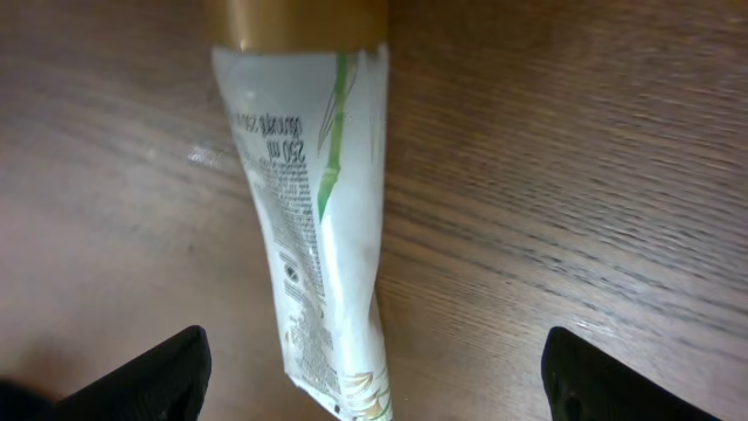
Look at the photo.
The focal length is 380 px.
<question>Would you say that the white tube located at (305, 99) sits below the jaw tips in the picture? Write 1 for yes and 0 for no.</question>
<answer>0.</answer>
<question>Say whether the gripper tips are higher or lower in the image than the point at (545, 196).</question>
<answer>Lower.</answer>
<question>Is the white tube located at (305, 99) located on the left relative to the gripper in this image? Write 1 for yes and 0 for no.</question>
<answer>1</answer>
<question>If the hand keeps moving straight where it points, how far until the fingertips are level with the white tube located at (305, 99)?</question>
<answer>30 mm.</answer>
